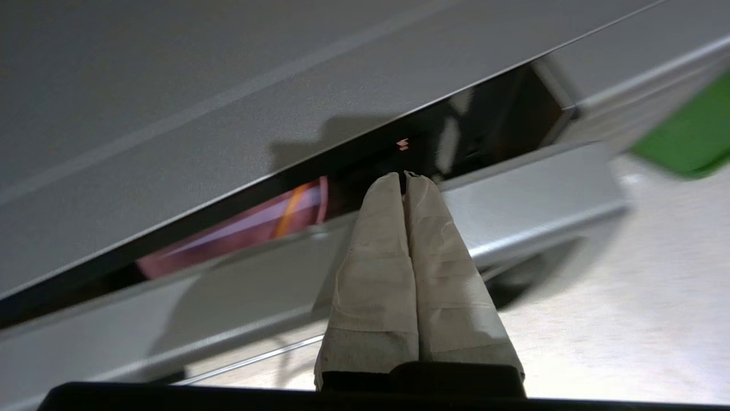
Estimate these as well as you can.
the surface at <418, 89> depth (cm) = 16
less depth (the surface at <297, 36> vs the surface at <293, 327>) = surface at <293, 327>
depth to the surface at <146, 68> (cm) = 19
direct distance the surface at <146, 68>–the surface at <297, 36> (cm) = 8
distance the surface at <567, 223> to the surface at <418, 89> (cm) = 8
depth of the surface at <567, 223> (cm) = 12
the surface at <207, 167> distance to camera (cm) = 16
